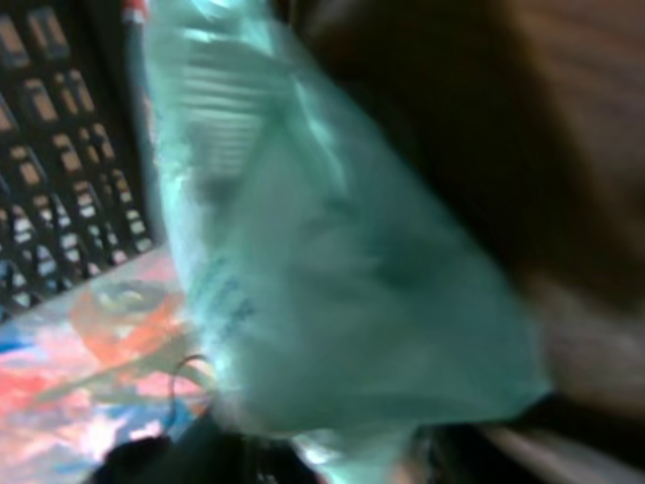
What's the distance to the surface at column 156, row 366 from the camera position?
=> ~1.099 m.
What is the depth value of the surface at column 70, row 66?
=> ~0.269 m.
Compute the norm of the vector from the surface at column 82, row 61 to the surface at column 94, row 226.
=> ~0.120 m.
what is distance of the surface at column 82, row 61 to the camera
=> ~0.271 m.
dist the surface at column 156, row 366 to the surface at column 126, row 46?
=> ~0.974 m.
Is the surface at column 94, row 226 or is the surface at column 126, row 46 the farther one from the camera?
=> The surface at column 94, row 226.
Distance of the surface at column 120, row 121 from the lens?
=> ~0.301 m.
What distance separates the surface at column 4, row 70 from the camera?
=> ~0.255 m.
